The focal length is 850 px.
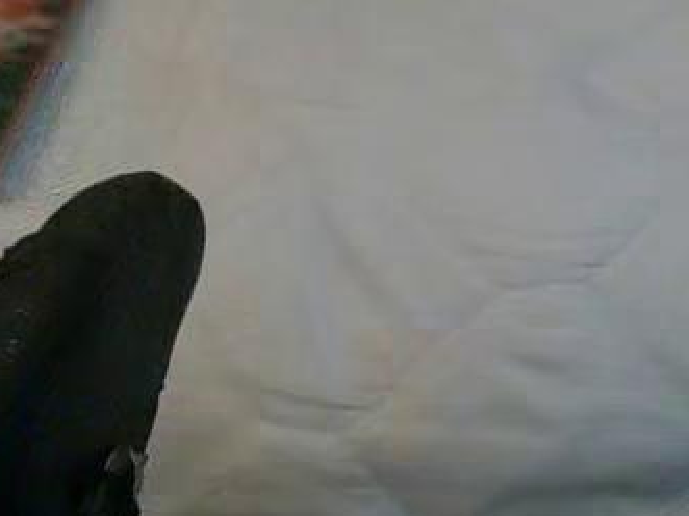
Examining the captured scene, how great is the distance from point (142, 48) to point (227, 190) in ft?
0.484

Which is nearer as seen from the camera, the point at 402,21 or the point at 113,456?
the point at 113,456

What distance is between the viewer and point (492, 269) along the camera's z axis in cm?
35.4

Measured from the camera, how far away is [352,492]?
0.360 metres

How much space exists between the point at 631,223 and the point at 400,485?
14.4 centimetres

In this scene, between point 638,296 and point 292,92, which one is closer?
point 638,296

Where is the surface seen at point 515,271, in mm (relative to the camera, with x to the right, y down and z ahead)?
(71, 5, 351)

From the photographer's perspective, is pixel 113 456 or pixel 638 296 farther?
pixel 638 296

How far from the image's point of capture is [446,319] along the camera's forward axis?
34.9cm

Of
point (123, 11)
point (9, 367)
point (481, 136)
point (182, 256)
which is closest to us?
point (9, 367)

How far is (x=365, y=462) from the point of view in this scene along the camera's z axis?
35.5cm

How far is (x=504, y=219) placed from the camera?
363 millimetres

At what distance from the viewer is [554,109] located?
0.399 metres

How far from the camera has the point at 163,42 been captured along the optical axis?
502mm

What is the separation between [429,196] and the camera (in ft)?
1.243

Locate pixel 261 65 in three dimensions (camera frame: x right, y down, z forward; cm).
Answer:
(-4.6, -10.7, 46.8)

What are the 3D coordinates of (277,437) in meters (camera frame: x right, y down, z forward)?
(-0.026, 0.073, 0.360)

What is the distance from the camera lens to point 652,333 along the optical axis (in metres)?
0.331

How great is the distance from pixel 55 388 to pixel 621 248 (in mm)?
309

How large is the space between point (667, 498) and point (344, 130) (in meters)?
0.217

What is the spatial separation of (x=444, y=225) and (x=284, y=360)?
3.48 inches

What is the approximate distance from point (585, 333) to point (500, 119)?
118 mm

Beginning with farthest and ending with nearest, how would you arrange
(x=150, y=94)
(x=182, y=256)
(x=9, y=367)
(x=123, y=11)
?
(x=123, y=11) > (x=150, y=94) > (x=182, y=256) > (x=9, y=367)
